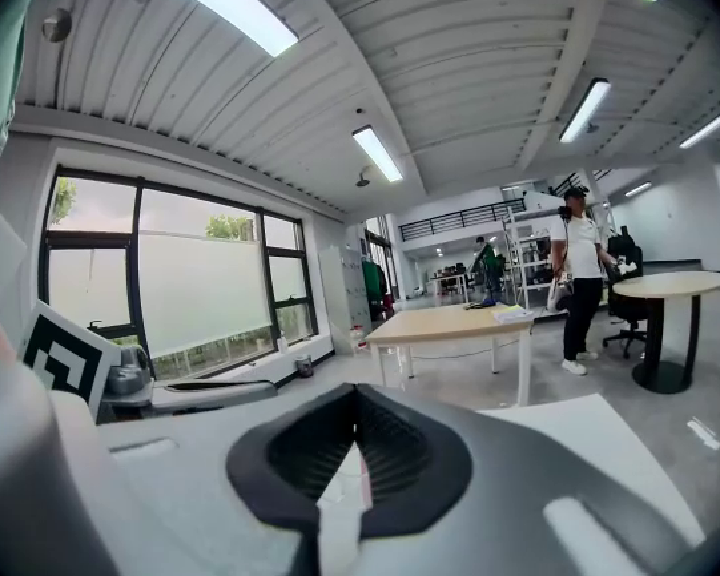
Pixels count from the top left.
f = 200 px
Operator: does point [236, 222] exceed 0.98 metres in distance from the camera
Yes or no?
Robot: yes
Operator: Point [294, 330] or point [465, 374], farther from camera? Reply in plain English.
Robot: point [294, 330]
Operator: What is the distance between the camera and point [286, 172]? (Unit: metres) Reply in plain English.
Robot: 2.50 metres from the camera.
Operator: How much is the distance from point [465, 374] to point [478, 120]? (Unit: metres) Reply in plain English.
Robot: Around 3.01 metres, point to point.
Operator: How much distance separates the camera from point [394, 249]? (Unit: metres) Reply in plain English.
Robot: Point [394, 249] sits about 4.98 metres away.
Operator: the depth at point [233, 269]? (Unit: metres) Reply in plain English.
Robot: Somewhere near 2.33 metres.
